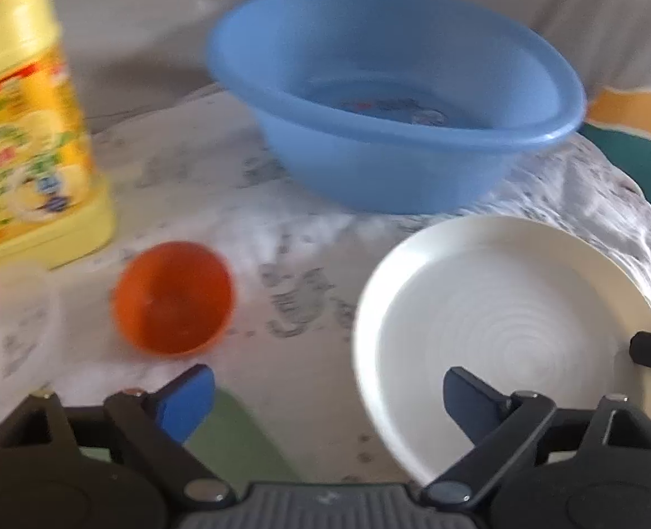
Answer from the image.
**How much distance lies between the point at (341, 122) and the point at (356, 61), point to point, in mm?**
~233 mm.

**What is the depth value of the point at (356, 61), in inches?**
~15.0 in.

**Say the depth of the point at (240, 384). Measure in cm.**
~20.6 cm.

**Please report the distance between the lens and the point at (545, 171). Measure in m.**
~0.312 m.

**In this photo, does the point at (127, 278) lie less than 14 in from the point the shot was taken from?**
Yes.

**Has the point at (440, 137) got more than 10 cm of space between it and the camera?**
Yes.

